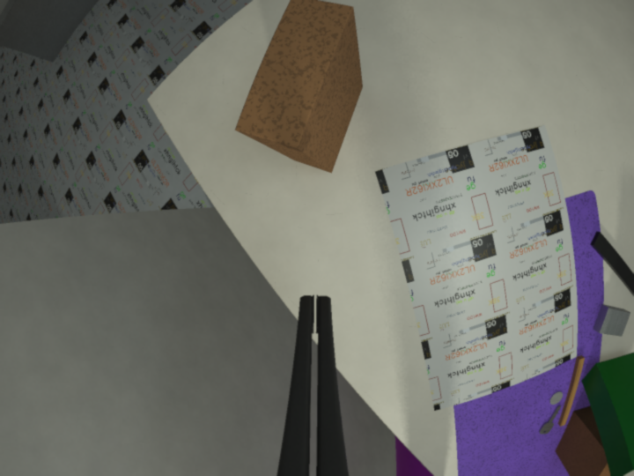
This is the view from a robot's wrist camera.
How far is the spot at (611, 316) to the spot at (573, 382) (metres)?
0.102 metres.

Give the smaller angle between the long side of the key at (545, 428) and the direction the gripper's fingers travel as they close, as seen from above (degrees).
79 degrees.

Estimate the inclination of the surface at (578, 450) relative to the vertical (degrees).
0 degrees.

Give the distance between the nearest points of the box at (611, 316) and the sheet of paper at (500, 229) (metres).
0.028 metres.

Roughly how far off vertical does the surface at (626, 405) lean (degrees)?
26 degrees.

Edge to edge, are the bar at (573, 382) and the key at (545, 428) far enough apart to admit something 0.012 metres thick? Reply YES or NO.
NO.

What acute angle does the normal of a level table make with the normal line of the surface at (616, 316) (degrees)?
0 degrees.

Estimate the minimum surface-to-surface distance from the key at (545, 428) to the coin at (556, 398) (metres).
0.008 metres.

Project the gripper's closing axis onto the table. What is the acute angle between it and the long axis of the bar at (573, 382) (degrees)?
82 degrees.

